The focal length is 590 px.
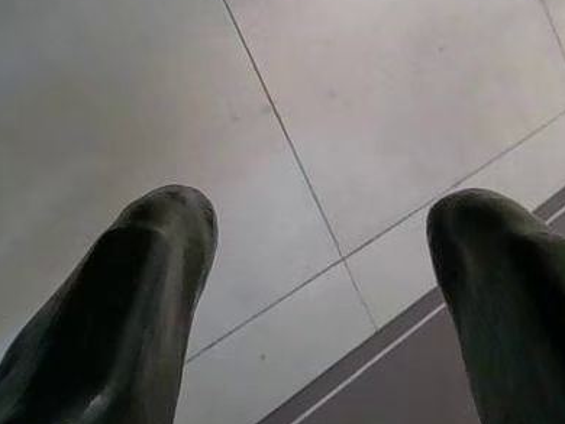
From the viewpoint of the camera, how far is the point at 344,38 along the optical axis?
2.550ft

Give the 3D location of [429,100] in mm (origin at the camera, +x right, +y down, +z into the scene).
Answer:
(210, -160, 832)

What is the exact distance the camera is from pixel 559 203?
94.1 centimetres

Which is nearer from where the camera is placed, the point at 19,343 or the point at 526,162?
the point at 19,343

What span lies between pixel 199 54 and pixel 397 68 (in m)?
0.293

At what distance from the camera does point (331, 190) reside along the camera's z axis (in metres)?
0.762

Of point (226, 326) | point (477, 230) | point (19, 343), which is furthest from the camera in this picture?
point (226, 326)

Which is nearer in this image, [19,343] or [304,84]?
[19,343]

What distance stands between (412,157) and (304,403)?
35.2cm

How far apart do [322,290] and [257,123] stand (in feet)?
0.743

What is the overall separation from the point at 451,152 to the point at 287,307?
328 millimetres

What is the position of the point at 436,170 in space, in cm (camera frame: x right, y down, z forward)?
(21.7, -6.0, 83.0)

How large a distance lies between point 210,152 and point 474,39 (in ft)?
1.513

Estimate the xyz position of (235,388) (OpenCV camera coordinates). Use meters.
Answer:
(-0.056, 0.207, 0.713)

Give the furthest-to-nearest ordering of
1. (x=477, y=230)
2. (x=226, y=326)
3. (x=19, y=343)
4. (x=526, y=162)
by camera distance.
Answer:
(x=526, y=162), (x=226, y=326), (x=477, y=230), (x=19, y=343)

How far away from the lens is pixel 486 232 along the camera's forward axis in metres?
0.086

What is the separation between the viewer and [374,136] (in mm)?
791

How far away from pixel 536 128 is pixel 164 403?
3.109 feet

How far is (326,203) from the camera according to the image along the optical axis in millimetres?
761

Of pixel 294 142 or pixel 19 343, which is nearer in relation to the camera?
pixel 19 343

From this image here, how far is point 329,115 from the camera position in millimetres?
759

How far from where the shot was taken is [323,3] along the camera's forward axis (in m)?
0.763

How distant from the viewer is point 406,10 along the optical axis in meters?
0.823
